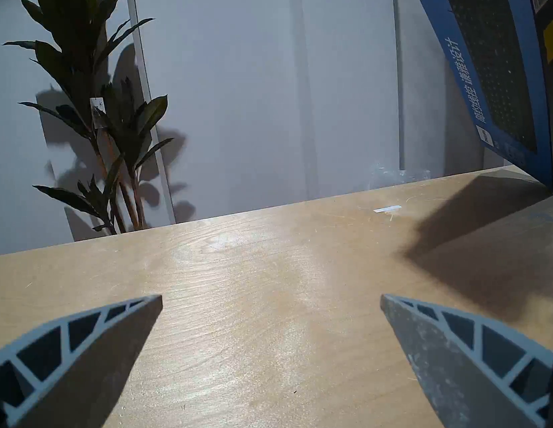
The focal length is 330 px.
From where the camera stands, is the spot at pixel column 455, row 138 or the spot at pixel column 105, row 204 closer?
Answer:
The spot at pixel column 105, row 204
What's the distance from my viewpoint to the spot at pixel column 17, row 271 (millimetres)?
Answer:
421 millimetres
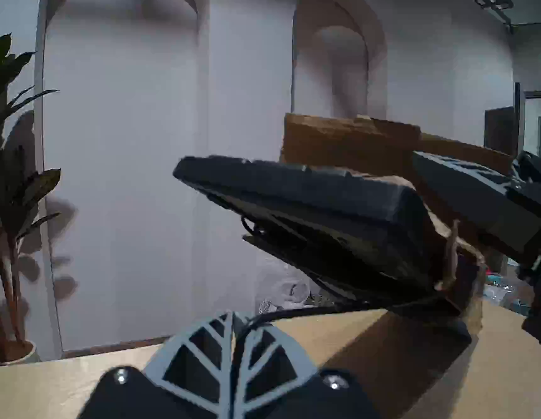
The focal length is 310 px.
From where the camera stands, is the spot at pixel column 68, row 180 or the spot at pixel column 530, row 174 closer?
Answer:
The spot at pixel column 530, row 174
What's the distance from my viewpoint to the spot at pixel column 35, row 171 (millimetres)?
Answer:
1171 millimetres
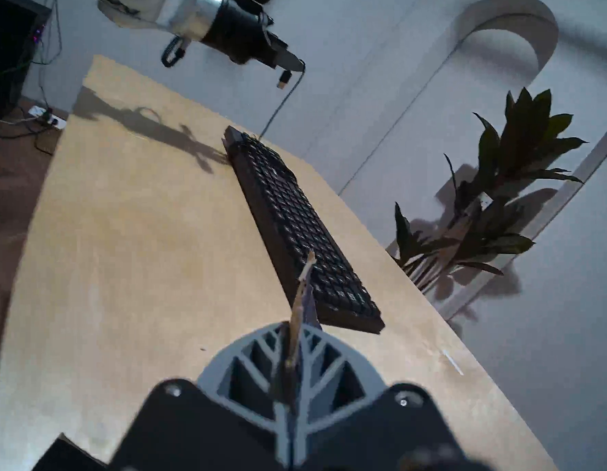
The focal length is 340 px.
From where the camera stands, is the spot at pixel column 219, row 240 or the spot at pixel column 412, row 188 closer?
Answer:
The spot at pixel column 219, row 240
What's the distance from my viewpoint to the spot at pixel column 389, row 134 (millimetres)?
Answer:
2504 millimetres
